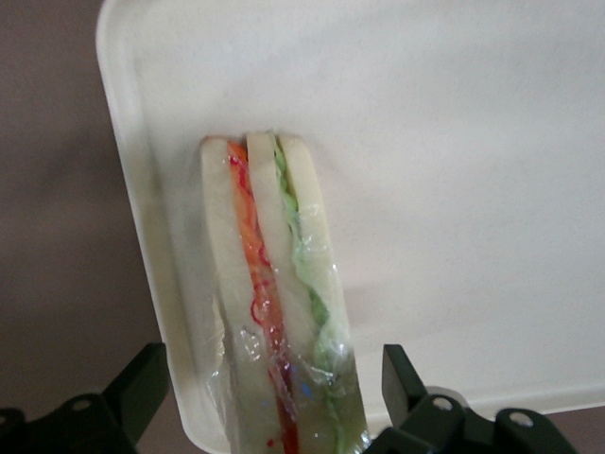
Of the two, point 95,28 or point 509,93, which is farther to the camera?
point 509,93

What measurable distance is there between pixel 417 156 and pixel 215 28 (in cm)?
11.1

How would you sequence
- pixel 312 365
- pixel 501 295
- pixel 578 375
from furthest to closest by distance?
1. pixel 578 375
2. pixel 501 295
3. pixel 312 365

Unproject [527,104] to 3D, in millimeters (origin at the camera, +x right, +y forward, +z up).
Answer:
(112, 184, 64)

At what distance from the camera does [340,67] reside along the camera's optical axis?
0.17m

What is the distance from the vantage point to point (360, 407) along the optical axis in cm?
13.3

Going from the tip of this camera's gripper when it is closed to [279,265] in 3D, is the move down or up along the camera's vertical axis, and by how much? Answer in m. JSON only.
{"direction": "up", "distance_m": 0.039}

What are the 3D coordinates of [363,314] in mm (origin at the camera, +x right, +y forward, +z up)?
(35, 218, -49)

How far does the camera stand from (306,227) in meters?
0.15

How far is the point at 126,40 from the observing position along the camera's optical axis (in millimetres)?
149

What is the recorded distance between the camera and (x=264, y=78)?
16.4 centimetres

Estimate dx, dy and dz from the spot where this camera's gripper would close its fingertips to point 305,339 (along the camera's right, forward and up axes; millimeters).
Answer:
(12, -32, 14)

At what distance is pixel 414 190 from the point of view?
193 millimetres

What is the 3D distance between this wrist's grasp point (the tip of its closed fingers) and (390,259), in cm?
8.3

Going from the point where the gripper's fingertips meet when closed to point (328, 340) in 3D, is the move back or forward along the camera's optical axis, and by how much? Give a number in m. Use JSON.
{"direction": "back", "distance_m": 0.031}

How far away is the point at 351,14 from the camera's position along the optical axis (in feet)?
0.52

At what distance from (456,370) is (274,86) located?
0.691 ft

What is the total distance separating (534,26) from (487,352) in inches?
7.49

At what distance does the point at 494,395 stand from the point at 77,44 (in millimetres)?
318

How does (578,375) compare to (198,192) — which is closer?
(198,192)

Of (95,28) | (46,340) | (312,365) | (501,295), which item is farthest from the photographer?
(501,295)

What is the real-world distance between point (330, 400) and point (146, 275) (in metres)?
0.12

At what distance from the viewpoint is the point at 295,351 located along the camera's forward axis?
130mm

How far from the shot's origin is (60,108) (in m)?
0.16

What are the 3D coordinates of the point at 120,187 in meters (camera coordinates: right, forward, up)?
(-0.089, 0.177, 0.021)

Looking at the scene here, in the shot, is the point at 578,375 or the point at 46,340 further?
the point at 578,375

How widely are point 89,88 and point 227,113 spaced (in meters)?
0.06
